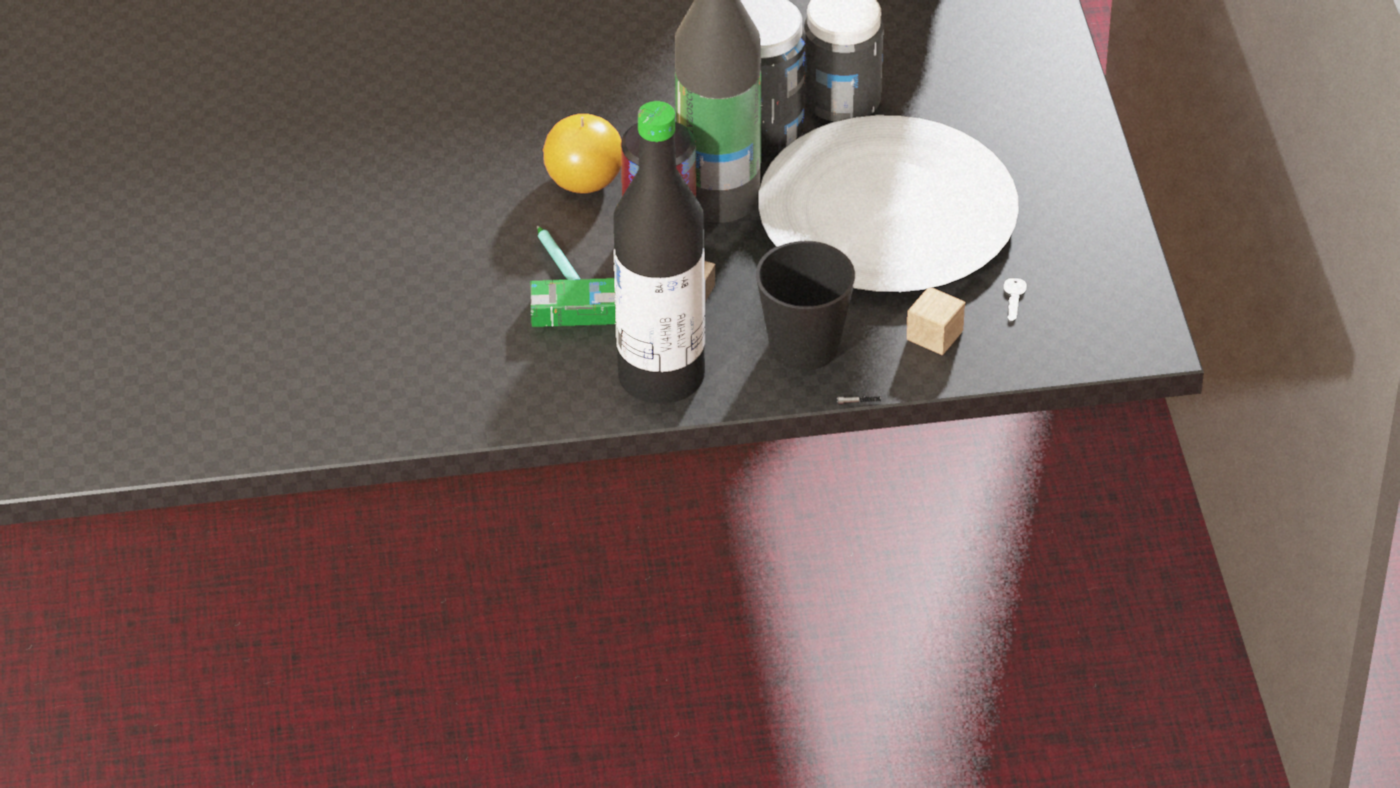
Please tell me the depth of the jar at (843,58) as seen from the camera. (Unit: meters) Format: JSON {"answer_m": 3.61}
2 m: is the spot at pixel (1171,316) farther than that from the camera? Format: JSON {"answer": true}
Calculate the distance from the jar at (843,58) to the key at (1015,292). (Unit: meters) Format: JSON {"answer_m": 0.28}
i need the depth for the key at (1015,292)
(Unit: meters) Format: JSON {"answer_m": 3.50}
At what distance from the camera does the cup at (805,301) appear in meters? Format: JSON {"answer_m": 3.46}
